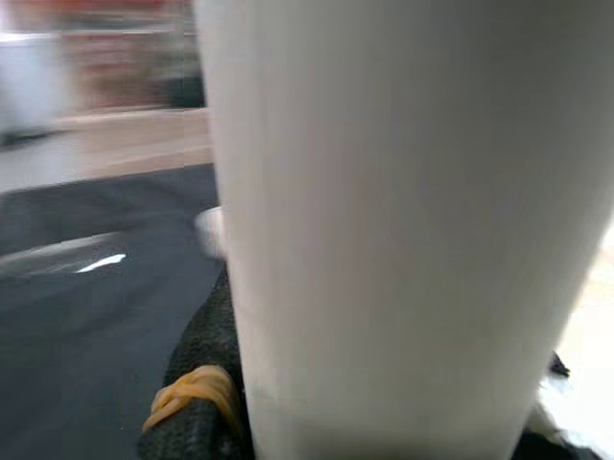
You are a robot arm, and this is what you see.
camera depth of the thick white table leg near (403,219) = 5 centimetres
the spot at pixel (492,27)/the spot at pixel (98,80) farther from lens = The spot at pixel (98,80)
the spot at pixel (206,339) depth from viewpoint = 7 centimetres
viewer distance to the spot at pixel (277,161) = 5 centimetres
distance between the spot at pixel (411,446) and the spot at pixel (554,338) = 3 centimetres
